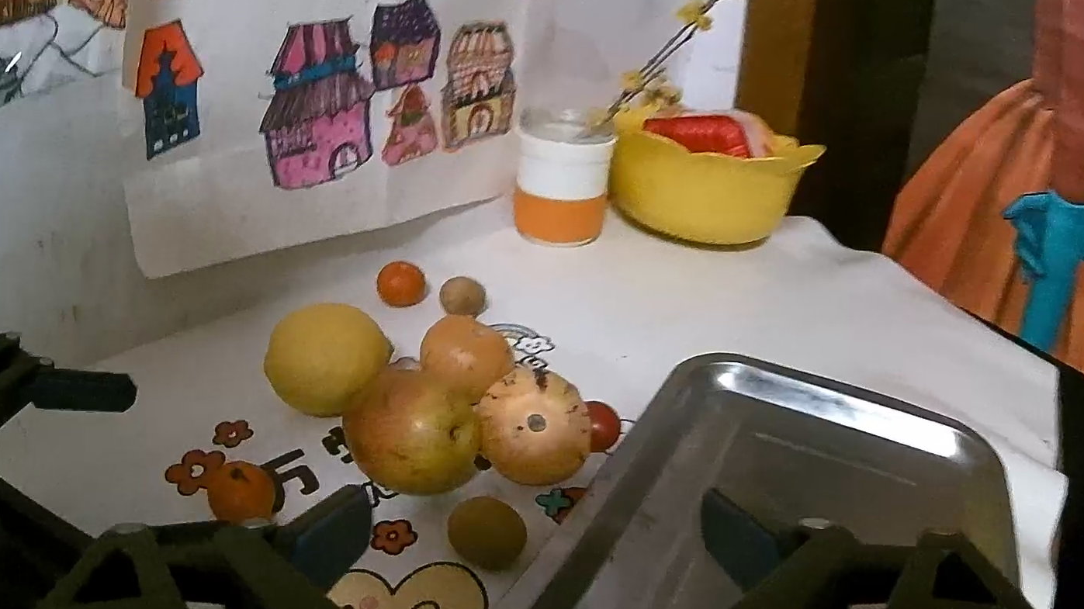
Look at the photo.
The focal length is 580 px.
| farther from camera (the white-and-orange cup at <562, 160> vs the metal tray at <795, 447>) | white-and-orange cup |
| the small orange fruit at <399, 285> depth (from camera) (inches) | 14.7 |
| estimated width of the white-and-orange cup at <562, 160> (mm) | 74 |
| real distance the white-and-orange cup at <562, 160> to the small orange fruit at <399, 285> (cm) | 16.6 |
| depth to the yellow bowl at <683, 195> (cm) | 46.1 |
